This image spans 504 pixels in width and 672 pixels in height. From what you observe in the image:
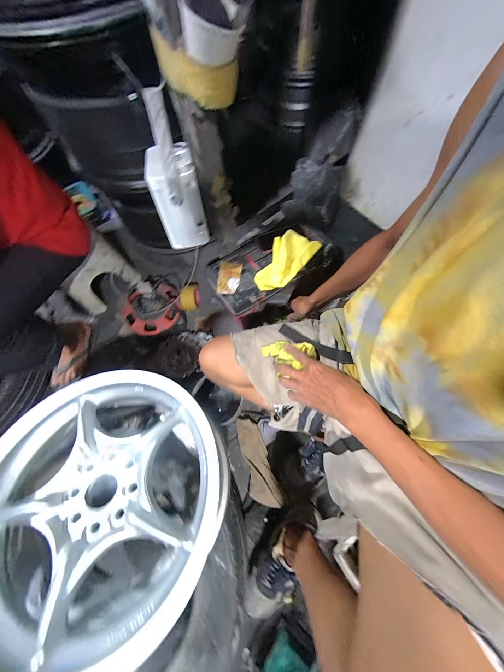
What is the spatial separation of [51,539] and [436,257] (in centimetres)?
64.6

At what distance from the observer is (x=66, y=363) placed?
746 millimetres

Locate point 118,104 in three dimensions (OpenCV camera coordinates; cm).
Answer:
(-31.1, -54.0, 49.9)

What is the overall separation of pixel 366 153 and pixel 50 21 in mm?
622

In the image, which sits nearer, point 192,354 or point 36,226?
point 36,226

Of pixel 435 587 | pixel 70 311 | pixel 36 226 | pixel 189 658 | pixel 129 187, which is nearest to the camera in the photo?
pixel 435 587

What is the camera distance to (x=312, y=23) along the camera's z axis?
0.504 m

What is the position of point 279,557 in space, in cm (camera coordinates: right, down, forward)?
(6.2, 49.6, 48.0)

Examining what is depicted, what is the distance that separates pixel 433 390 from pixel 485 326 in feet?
0.272

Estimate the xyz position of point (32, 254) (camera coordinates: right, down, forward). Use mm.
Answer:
(-535, -199, 523)

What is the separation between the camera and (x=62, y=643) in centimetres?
28.7

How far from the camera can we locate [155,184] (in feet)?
1.409

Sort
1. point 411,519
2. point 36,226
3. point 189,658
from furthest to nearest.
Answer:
point 36,226 → point 189,658 → point 411,519

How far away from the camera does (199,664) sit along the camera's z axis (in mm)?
393

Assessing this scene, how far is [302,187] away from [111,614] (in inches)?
42.26

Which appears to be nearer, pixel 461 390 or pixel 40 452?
pixel 461 390

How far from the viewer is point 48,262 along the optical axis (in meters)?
0.561

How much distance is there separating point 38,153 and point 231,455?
1.168 metres

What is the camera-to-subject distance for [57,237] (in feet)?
1.778

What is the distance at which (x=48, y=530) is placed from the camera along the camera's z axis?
33.5 cm

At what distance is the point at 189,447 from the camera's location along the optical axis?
53.8 centimetres

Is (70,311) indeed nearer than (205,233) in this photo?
No

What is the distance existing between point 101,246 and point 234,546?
3.091ft
